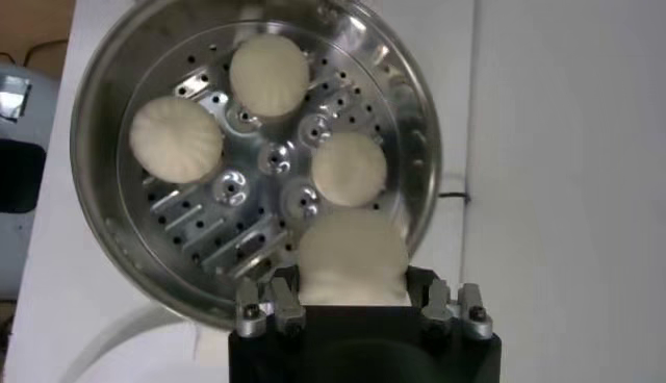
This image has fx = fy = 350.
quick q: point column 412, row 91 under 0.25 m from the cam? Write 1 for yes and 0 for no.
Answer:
0
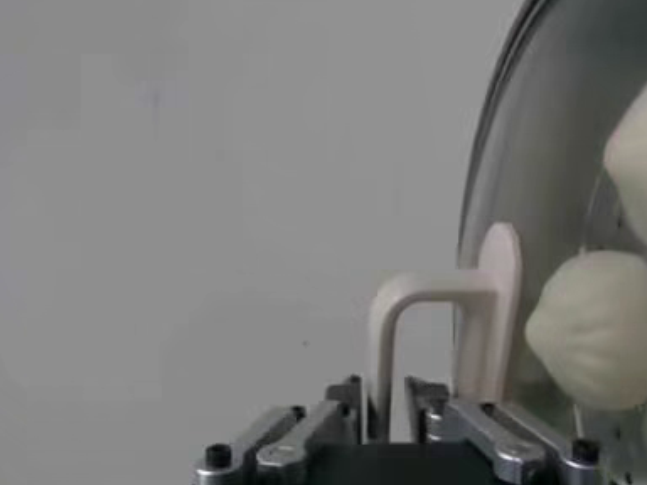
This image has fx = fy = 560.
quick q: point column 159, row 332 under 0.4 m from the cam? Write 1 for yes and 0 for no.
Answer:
0
